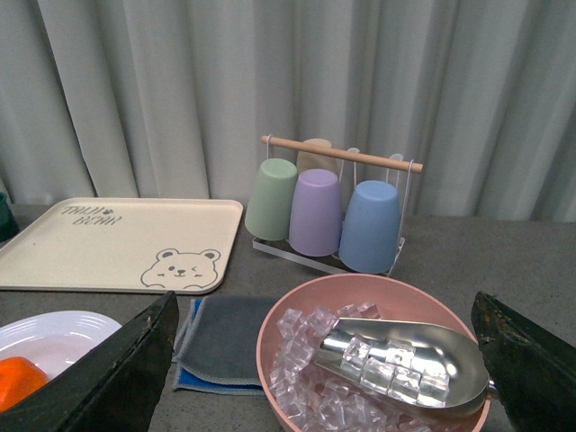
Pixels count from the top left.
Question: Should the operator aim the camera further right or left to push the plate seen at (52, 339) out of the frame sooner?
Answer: right

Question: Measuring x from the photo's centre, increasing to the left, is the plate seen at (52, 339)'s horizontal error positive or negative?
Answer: positive

